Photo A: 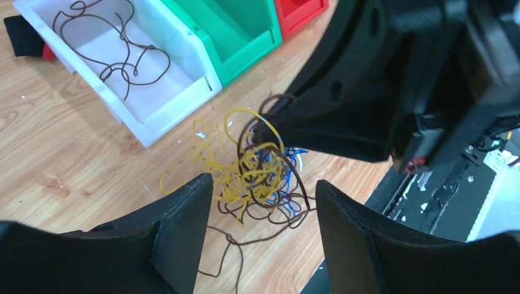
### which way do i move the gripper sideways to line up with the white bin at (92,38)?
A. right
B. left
B

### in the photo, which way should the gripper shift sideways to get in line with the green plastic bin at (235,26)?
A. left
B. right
A

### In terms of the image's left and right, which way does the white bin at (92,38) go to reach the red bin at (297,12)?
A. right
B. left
A

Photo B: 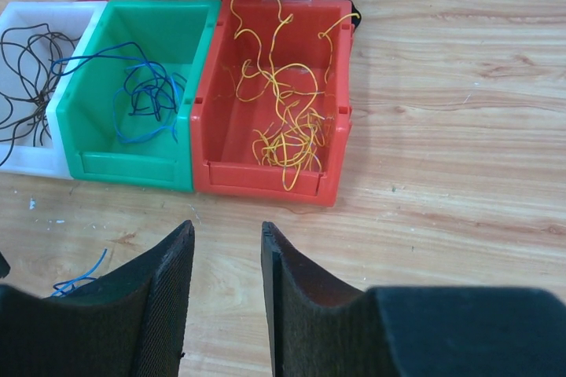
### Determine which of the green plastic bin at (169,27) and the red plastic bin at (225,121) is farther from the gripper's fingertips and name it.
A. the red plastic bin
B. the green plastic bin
B

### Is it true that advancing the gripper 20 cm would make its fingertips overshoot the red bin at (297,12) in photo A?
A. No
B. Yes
A

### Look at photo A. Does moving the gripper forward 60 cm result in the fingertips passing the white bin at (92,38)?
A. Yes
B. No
A

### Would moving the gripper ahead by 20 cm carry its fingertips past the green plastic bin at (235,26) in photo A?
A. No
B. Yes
A

